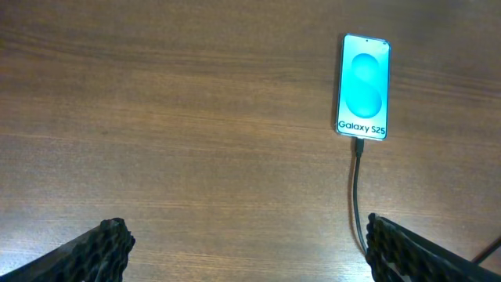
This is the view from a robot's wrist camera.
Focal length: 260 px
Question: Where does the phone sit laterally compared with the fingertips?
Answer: right: 0.155 m

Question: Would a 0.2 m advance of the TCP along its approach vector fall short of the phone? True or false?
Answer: true

